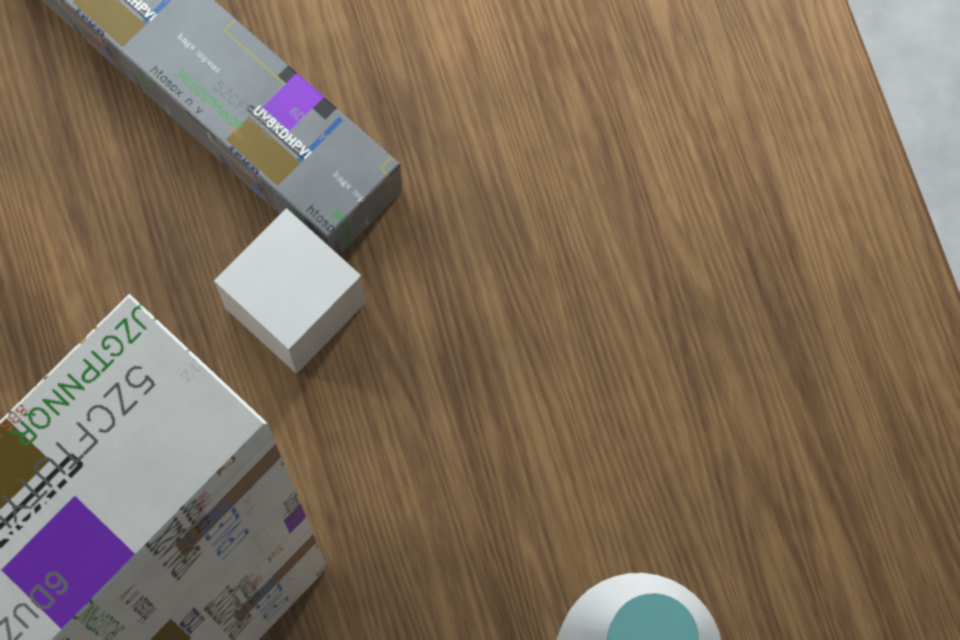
Work out how far the cube near column 291, row 290 is from the camera's viewpoint. Give it in cm. Answer in JSON. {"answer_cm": 88}
Judging from the image, how far is the cube near column 291, row 290 from the spot at pixel column 769, row 455 in cm? Answer in JSON. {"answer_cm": 22}
Need depth of the spot at pixel column 471, row 330 from the camera. Give it in cm. Answer in JSON. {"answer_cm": 92}
What's the z-distance of the spot at pixel column 361, row 551 from the camera in cm? Answer in JSON. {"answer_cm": 89}
Work out how far the spot at pixel column 132, row 7 is from the camera's viewpoint. Give it in cm. Answer in JSON. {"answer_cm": 92}
quick check: the spot at pixel column 203, row 519 or the spot at pixel column 788, row 441 closer to cam? Answer in JSON. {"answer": "spot at pixel column 203, row 519"}
